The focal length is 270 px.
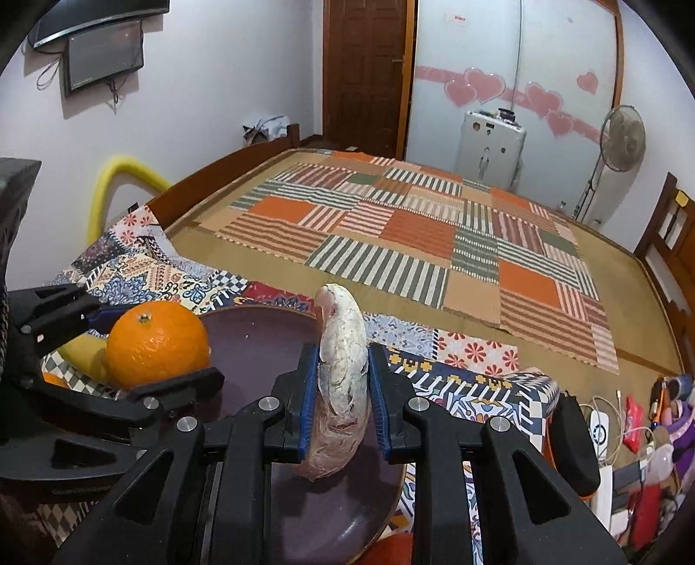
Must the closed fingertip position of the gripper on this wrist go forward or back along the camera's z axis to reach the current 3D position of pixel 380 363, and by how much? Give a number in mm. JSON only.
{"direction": "back", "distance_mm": 27}

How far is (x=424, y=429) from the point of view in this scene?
67 mm

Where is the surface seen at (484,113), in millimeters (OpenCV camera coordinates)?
(837, -1007, 1132)

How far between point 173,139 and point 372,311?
1.40m

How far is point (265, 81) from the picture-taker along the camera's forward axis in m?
1.51

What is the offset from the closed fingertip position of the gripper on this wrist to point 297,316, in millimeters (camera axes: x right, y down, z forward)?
(-31, -17, 62)

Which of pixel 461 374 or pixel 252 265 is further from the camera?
pixel 252 265

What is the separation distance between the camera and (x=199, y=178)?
72.5 centimetres

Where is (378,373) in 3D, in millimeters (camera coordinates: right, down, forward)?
(15, 32, 96)

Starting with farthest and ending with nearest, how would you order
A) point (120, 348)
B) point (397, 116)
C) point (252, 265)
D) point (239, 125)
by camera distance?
point (397, 116)
point (239, 125)
point (252, 265)
point (120, 348)

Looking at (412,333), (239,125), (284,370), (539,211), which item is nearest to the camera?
(284,370)

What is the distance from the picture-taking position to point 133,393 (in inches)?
3.15

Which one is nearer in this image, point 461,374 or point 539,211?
point 461,374

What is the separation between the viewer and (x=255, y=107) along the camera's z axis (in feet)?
5.11

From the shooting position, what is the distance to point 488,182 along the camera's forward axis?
1.29 meters

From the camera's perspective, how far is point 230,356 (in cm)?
17.8

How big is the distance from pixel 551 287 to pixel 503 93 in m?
1.49

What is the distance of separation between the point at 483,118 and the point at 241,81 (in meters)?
1.52

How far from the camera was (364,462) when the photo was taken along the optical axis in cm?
12.4

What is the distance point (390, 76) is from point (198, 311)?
2.52 metres

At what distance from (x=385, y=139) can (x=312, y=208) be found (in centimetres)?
196.9

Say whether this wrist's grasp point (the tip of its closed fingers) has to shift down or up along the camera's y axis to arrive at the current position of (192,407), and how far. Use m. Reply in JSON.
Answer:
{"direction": "down", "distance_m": 0.018}

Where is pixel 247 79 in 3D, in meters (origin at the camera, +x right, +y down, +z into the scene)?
(-0.631, -1.435, 1.349)

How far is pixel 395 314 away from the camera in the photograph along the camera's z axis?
1.525ft

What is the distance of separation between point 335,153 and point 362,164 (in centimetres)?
18.2

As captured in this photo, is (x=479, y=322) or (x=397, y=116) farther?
(x=397, y=116)

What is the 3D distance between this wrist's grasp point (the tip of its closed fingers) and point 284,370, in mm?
62
